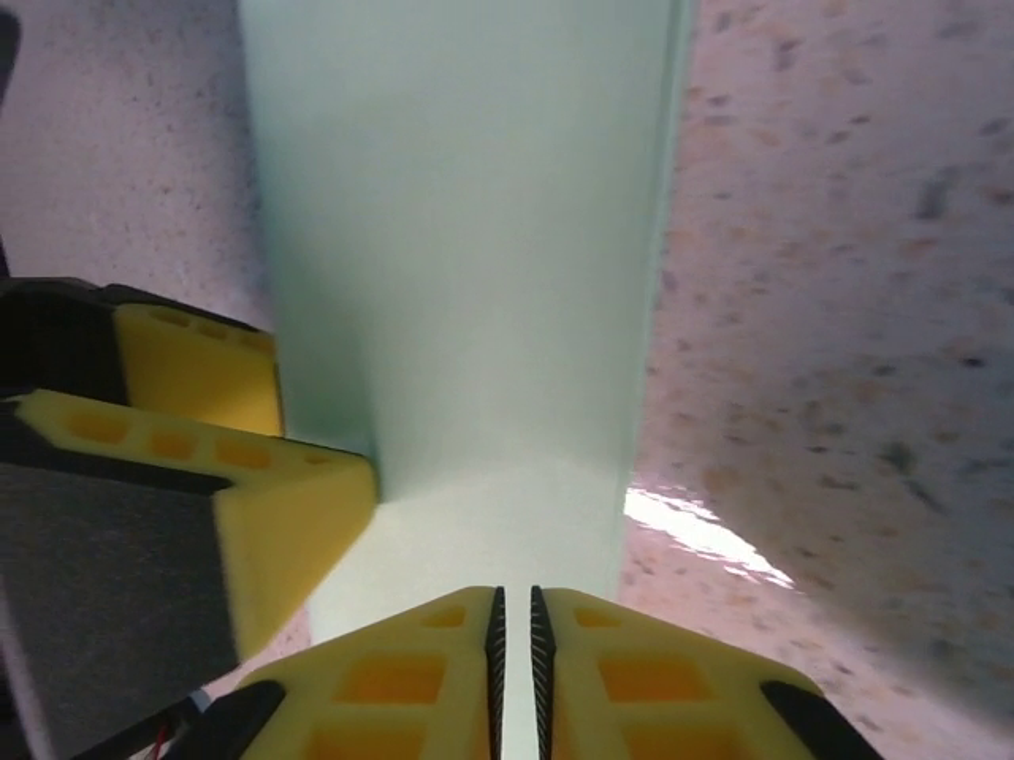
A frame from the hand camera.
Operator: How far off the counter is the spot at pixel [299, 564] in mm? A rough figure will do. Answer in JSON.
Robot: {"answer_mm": 43}
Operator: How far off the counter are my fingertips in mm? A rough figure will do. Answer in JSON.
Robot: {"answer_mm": 30}
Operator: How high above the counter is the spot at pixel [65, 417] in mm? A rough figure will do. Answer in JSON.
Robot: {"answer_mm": 70}
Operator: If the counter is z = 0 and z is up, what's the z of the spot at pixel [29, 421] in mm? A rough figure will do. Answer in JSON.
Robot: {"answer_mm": 75}
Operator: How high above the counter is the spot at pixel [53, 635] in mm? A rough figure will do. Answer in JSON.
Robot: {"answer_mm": 80}
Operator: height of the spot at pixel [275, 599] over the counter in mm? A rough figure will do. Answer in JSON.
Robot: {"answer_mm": 49}
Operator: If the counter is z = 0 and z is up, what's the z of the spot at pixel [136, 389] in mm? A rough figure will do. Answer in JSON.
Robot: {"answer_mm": 47}
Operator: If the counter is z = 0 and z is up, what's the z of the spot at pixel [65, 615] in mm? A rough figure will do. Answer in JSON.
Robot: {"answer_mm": 78}
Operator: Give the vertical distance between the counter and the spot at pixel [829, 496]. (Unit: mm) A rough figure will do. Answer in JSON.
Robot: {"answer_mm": 0}
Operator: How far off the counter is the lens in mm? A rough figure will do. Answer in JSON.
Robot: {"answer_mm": 86}
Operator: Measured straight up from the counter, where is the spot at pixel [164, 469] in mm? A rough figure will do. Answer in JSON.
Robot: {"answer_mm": 61}
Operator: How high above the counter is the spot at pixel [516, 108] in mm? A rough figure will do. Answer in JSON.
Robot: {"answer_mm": 0}
